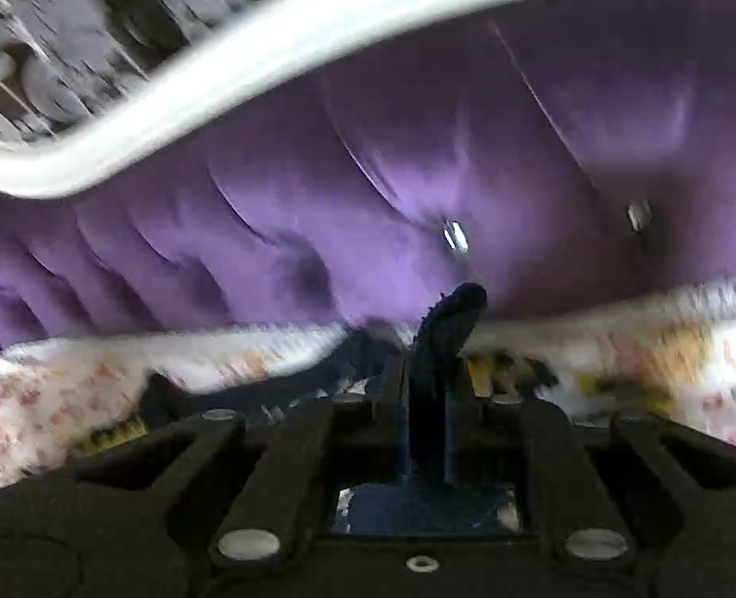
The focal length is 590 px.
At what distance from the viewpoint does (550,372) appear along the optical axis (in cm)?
26.1

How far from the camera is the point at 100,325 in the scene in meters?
0.49

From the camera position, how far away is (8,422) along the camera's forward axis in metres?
0.47

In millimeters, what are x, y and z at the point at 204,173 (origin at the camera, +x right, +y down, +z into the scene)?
(-93, -69, 318)

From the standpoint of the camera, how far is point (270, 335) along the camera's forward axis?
370mm

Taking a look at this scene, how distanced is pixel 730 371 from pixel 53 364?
53.4 cm

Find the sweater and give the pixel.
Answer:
(456,312)

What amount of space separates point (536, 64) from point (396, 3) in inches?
2.65

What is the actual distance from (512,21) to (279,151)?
0.13 metres

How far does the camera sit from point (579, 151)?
215 mm

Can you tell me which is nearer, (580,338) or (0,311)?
(580,338)

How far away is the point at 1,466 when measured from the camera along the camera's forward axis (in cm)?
43.4

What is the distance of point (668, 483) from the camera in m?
0.07

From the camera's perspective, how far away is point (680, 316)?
23.8cm

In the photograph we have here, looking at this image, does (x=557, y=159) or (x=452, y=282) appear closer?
(x=557, y=159)

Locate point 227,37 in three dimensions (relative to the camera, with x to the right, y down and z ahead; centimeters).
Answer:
(-7.6, -13.5, 28.1)

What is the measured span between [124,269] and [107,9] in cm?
18.8

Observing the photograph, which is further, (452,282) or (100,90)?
(100,90)
